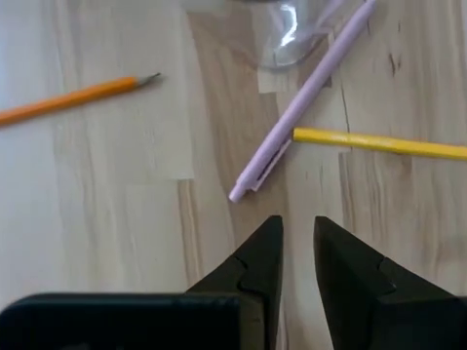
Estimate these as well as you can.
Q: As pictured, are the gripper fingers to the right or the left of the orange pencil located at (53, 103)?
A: Right.
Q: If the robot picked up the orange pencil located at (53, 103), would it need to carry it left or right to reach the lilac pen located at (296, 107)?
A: Right.
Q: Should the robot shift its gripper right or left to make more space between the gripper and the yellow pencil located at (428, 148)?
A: Left.
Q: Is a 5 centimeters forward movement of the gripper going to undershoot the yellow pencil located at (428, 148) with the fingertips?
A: Yes.
